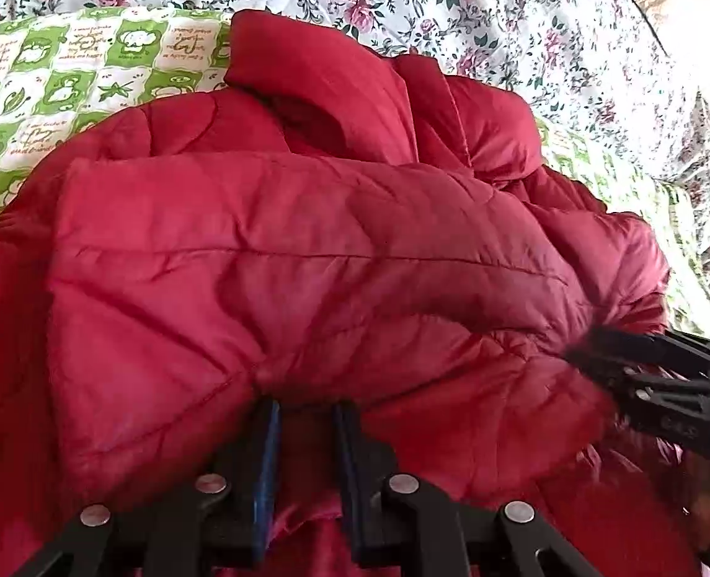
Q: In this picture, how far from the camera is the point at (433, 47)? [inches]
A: 12.6 inches
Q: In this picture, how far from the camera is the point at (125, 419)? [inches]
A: 3.2 inches
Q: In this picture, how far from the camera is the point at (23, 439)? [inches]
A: 3.0 inches
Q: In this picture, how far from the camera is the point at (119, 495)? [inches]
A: 3.0 inches
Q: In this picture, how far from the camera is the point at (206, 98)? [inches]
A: 7.6 inches
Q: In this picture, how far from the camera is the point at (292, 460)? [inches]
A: 4.0 inches
